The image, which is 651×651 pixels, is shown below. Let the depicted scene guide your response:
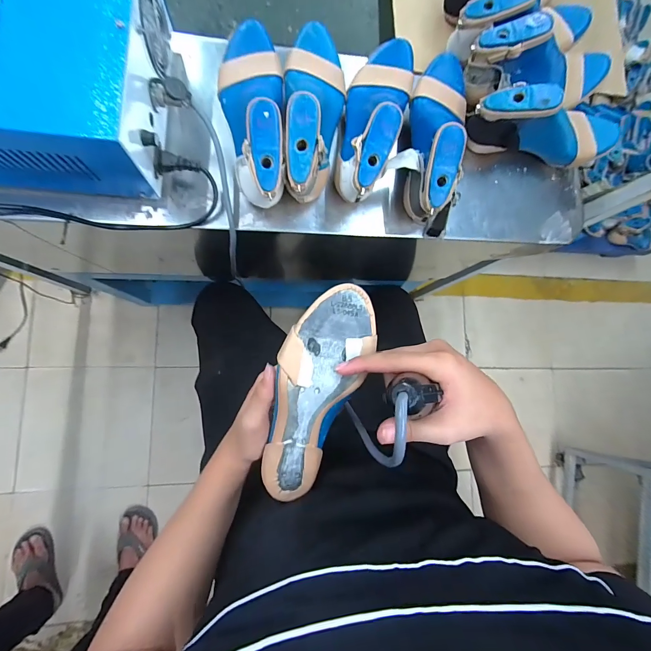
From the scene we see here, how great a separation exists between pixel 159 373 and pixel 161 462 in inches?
12.42

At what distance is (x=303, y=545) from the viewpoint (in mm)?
245

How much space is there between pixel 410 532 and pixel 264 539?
127mm

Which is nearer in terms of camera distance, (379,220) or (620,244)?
(379,220)

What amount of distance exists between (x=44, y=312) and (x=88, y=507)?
2.267 ft

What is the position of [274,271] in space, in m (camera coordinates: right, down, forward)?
(-0.198, -0.210, 1.237)

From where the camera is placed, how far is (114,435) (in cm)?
111.5

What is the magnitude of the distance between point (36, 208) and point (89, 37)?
0.360 metres

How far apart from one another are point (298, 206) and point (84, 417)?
1.121 m

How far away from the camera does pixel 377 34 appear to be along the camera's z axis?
57.8 centimetres

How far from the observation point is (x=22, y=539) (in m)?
1.036

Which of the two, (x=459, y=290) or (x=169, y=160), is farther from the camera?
(x=459, y=290)

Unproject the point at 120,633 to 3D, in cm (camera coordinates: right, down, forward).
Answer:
(-20.0, 30.0, 31.2)

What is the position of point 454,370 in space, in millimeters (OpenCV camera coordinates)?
(112, 39, 277)

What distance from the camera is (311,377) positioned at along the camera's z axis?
29.0 cm

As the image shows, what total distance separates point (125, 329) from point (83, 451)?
43.4cm

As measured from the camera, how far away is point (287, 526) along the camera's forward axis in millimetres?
286

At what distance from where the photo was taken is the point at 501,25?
457 mm

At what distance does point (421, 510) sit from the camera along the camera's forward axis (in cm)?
30.0

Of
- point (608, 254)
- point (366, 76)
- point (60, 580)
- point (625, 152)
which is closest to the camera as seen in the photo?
point (366, 76)

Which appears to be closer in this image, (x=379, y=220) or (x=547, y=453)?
(x=379, y=220)

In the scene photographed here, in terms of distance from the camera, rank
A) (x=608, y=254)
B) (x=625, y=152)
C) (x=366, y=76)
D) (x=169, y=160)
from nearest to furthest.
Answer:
(x=169, y=160)
(x=366, y=76)
(x=625, y=152)
(x=608, y=254)

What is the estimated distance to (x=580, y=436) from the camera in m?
1.440
